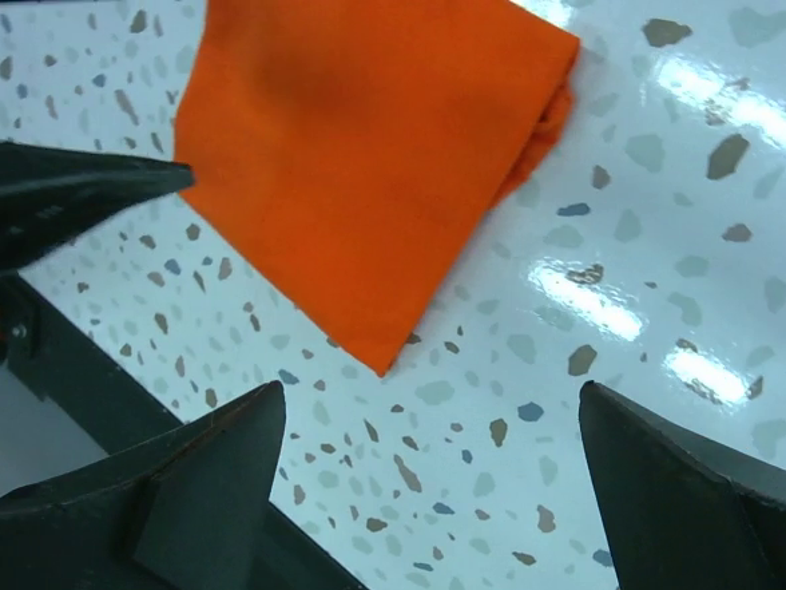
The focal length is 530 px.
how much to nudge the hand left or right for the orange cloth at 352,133 The lateral offset of the orange cloth at 352,133 from the gripper fingertips is 4.7cm left.
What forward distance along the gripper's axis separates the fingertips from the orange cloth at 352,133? The remaining forward travel before the fingers are even with the orange cloth at 352,133 is 19.8cm.
